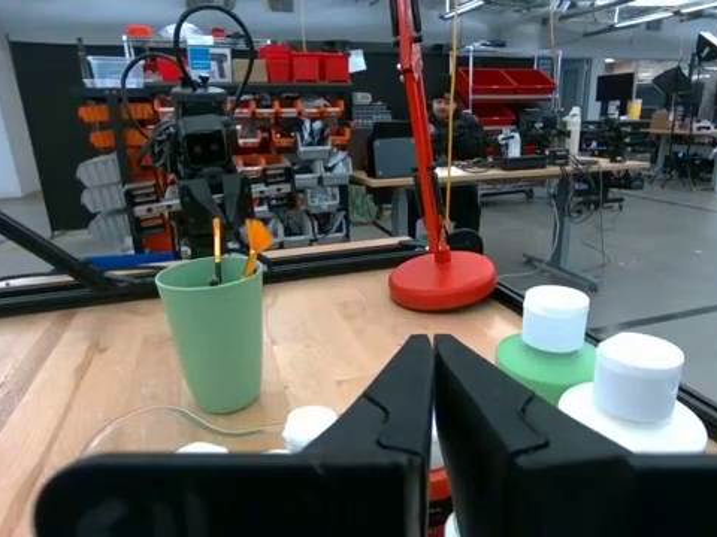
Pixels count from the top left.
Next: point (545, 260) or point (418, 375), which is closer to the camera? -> point (418, 375)
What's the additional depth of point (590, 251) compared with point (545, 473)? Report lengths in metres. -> 3.315m
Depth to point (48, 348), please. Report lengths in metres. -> 0.556m
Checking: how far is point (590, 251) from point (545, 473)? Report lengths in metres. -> 3.696m
